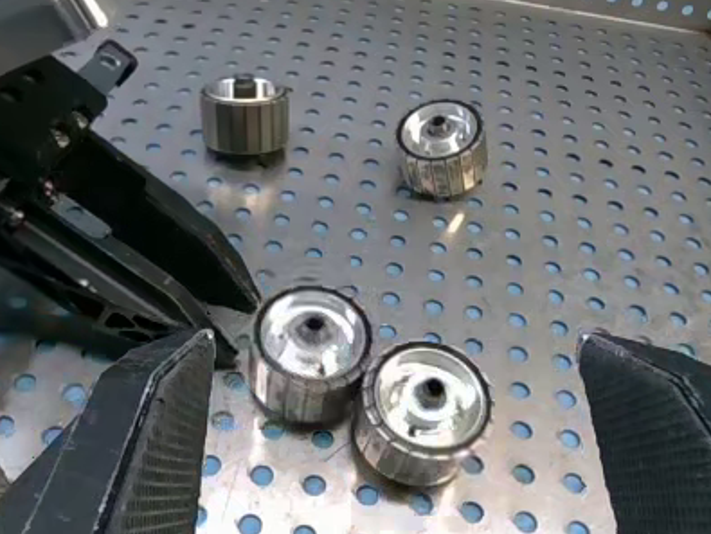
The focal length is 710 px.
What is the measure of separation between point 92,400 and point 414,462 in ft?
0.41

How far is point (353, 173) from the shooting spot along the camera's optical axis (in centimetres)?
30.5

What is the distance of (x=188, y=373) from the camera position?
0.09 metres

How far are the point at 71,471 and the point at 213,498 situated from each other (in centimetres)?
13.3

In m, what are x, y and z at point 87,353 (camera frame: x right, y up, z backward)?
(-0.084, -0.027, -0.217)

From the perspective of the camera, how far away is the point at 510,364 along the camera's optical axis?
241 millimetres

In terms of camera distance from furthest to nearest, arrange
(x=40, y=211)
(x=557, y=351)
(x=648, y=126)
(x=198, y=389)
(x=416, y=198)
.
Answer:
(x=648, y=126) > (x=416, y=198) > (x=557, y=351) > (x=40, y=211) > (x=198, y=389)

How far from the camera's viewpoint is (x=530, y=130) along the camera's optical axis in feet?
1.14

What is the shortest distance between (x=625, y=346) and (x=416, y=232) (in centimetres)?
18.8

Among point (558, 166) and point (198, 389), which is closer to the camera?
point (198, 389)

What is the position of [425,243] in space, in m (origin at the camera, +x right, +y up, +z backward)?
(0.027, 0.009, -0.279)

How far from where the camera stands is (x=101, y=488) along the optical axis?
0.210 feet

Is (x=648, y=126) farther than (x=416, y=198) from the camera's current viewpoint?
Yes

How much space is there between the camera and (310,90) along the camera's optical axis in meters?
0.34

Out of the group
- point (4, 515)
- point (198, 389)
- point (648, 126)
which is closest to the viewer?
point (4, 515)

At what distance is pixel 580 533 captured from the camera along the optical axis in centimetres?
20.0

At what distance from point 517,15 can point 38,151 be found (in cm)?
33.2

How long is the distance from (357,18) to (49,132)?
0.25 m

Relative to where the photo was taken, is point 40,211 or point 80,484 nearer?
point 80,484

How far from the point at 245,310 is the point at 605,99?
0.780 ft

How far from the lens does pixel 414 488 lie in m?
0.20

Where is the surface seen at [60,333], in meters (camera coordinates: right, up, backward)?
(-0.094, -0.021, -0.221)

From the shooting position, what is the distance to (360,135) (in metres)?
0.33
